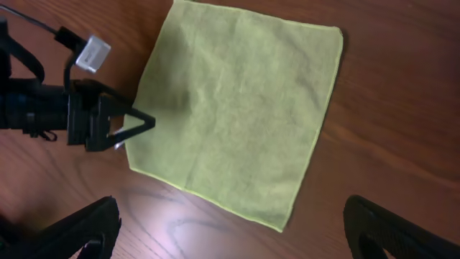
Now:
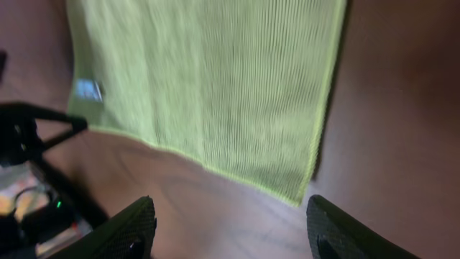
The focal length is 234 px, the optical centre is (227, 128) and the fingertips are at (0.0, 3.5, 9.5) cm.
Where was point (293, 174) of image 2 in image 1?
[280, 216]
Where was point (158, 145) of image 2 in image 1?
[182, 189]
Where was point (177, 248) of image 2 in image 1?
out of view
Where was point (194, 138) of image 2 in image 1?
[218, 188]
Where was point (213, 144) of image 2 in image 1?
[233, 194]
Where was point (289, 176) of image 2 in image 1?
[277, 217]
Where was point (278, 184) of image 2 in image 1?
[271, 220]
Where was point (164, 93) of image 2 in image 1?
[205, 156]
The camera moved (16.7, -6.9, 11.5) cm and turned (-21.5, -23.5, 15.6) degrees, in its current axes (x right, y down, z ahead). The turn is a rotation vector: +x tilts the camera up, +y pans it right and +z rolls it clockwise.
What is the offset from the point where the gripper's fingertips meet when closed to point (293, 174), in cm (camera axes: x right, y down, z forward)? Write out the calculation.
In image 1: (280, 216)
Lens distortion: small
Without the rotation = (280, 216) rotated by (21.5, 23.5, -15.6) degrees = (405, 98)
Parallax in x = 405 − 293 = 112 px
Pixels from centre = 405 − 227 = 178 px
Depth = (focal length × move right − pixels from centre × move ahead) ÷ parallax = (234 × 16.7 − 178 × 11.5) ÷ 112 = (3907.8 − 2047) ÷ 112 = 1860.8 ÷ 112 = 16.6 cm
Right of the camera = (x − centre x) × depth ÷ focal length = (293 − 227) × 16.6 ÷ 234 = 4.7 cm
Down from the camera = (y − centre y) × depth ÷ focal length = (174 − 128) × 16.6 ÷ 234 = 3.3 cm
From the fingertips = (right, down, depth) − fingertips = (4.7, 3.3, 16.6) − (0.0, 3.5, 9.5) = (4.7, -0.2, 7.1) cm
Between the fingers? no
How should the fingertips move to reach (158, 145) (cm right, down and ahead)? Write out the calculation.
In image 1: (182, 189)
Lens distortion: small
Without the rotation = (182, 189) rotated by (21.5, 23.5, -15.6) degrees = (285, 96)
Parallax in x = 285 − 158 = 127 px
Pixels from centre = 285 − 227 = 58 px
Depth = (focal length × move right − pixels from centre × move ahead) ÷ parallax = (234 × 16.7 − 58 × 11.5) ÷ 127 = (3907.8 − 667) ÷ 127 = 3240.8 ÷ 127 = 25.5 cm
Right of the camera = (x − centre x) × depth ÷ focal length = (158 − 227) × 25.5 ÷ 234 = -7.5 cm
Down from the camera = (y − centre y) × depth ÷ focal length = (145 − 128) × 25.5 ÷ 234 = 1.9 cm
From the fingertips = (right, down, depth) − fingertips = (-7.5, 1.9, 25.5) − (0.0, 3.5, 9.5) = (-7.5, -1.6, 16.0) cm
Between the fingers? no
